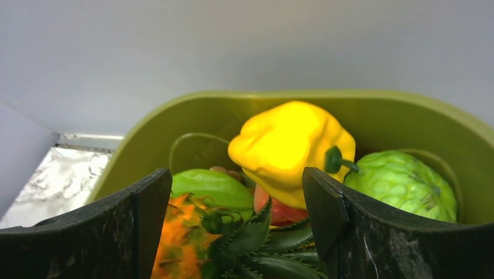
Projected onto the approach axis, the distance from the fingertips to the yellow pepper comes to three centimetres.
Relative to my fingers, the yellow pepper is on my right.
